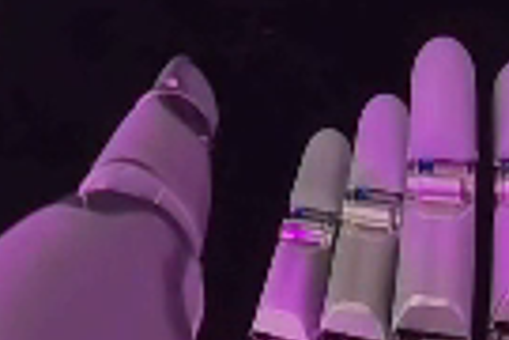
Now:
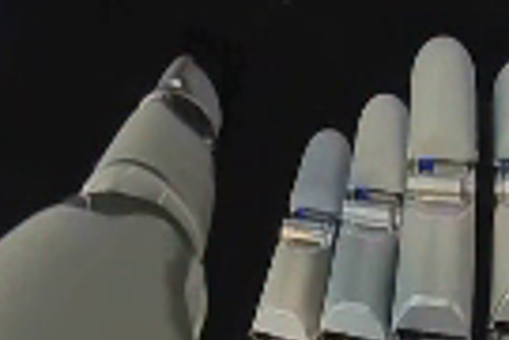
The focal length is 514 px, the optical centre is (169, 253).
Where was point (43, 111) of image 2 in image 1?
[24, 142]
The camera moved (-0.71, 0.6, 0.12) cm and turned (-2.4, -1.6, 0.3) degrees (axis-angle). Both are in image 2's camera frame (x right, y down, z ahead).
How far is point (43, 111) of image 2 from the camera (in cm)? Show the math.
Match in image 1: (24, 142)
Lens distortion: too large to triangulate
Depth ≈ 59.7 cm
